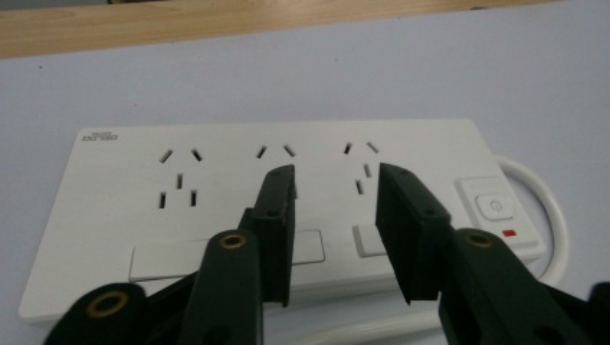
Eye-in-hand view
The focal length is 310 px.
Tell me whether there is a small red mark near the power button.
Yes, there is a small red mark near the button.
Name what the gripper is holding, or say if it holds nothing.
Nothing; its jaws are open
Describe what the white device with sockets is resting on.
A flat, pale surface
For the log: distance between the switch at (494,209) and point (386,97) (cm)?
11.0 centimeters
